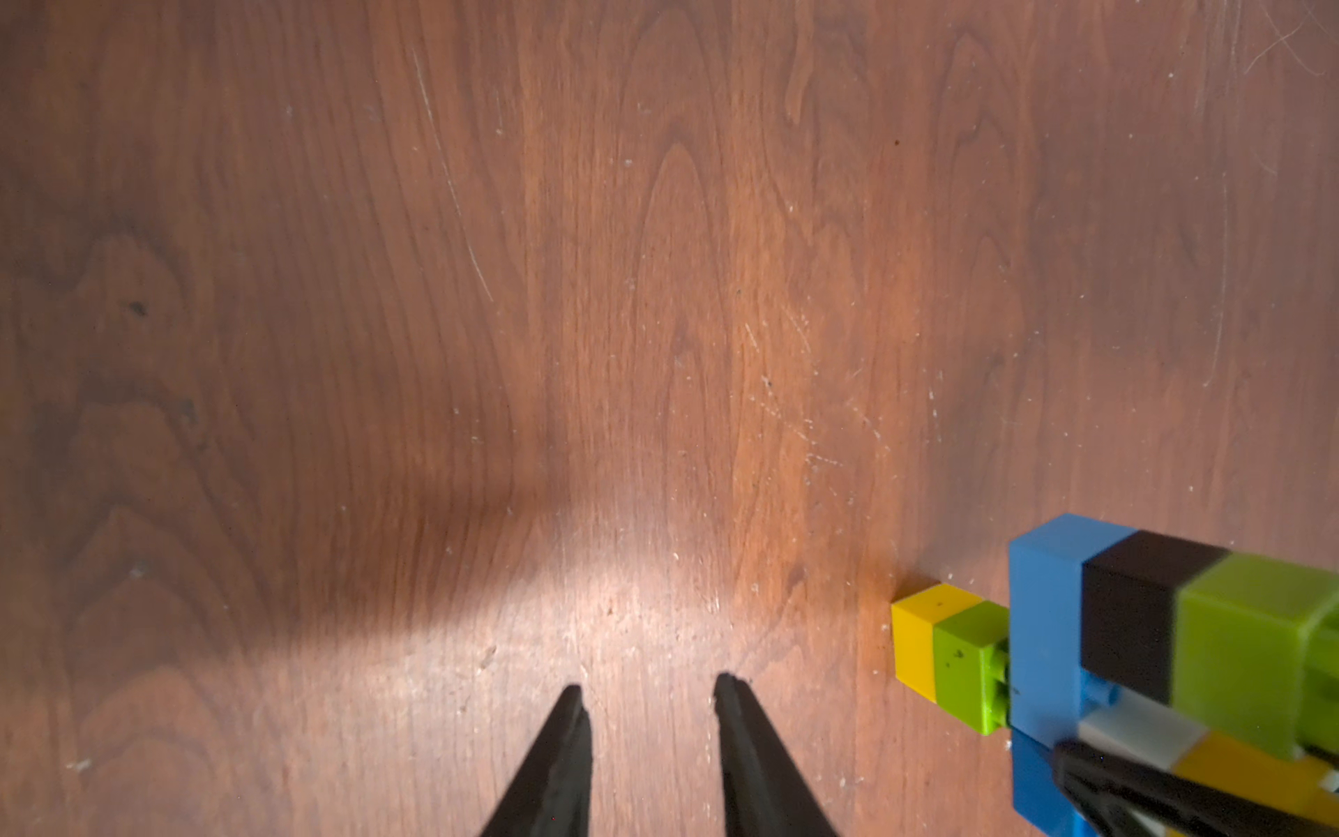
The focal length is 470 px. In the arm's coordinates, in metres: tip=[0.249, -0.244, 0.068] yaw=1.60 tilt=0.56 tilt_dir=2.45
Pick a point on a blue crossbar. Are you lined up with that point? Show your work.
Blue crossbar: at (1043, 623)
Spot straight below the gripper: (596, 585)
Gap right in the picture ≈ 0.127 m
Gap up in the picture ≈ -0.012 m
Picture right, in the arm's axes = (cos(yaw), sin(yaw)) = (cos(1.60), sin(1.60)) = (-0.029, 1.000)
Picture up, in the arm's axes = (-sin(yaw), cos(yaw)) = (-1.000, -0.029)
Move = gap right * picture right + gap up * picture up = 0.127 * (-0.029, 1.000) + (-0.012) * (-1.000, -0.029) = (0.008, 0.127) m
Target = tip + move = (0.249, -0.244) + (0.008, 0.127) = (0.257, -0.117) m
Length of the move = sqrt(0.008^2 + 0.127^2) = 0.127 m
Lined up (within 0.02 m)? 0.127 >= 0.02, so no
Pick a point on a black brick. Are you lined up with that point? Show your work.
Black brick: at (1131, 623)
Spot straight below the gripper: (596, 585)
Gap right in the picture ≈ 0.131 m
Gap up in the picture ≈ -0.004 m
Picture right, in the arm's axes = (cos(yaw), sin(yaw)) = (cos(1.60), sin(1.60)) = (-0.029, 1.000)
Picture up, in the arm's axes = (-sin(yaw), cos(yaw)) = (-1.000, -0.029)
Move = gap right * picture right + gap up * picture up = 0.131 * (-0.029, 1.000) + (-0.004) * (-1.000, -0.029) = (0.000, 0.131) m
Target = tip + move = (0.249, -0.244) + (0.000, 0.131) = (0.249, -0.113) m
Length of the move = sqrt(0.000^2 + 0.131^2) = 0.131 m
Lined up (within 0.02 m)? 0.131 >= 0.02, so no
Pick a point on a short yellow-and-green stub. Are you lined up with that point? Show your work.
Short yellow-and-green stub: at (950, 652)
Spot straight below the gripper: (596, 585)
Gap right in the picture ≈ 0.127 m
Gap up in the picture ≈ -0.035 m
Picture right, in the arm's axes = (cos(yaw), sin(yaw)) = (cos(1.60), sin(1.60)) = (-0.029, 1.000)
Picture up, in the arm's axes = (-sin(yaw), cos(yaw)) = (-1.000, -0.029)
Move = gap right * picture right + gap up * picture up = 0.127 * (-0.029, 1.000) + (-0.035) * (-1.000, -0.029) = (0.031, 0.128) m
Target = tip + move = (0.249, -0.244) + (0.031, 0.128) = (0.280, -0.116) m
Length of the move = sqrt(0.031^2 + 0.128^2) = 0.132 m
Lined up (within 0.02 m)? 0.132 >= 0.02, so no
